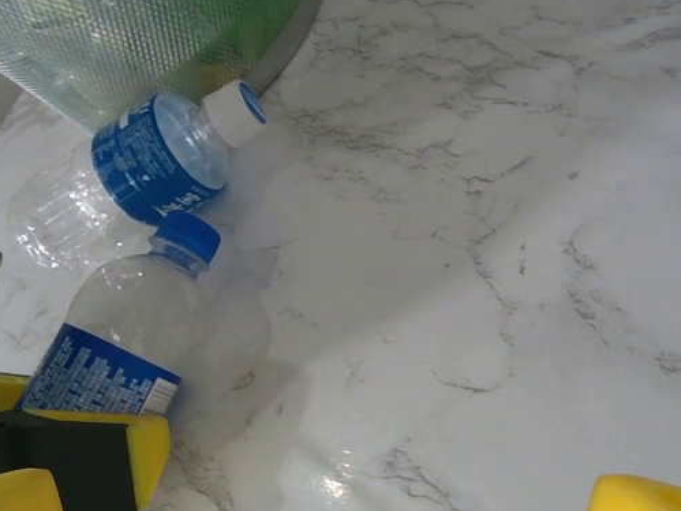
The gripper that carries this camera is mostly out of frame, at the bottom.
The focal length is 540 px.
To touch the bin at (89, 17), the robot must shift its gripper 123 millimetres left, 87 millimetres up and 241 millimetres forward.
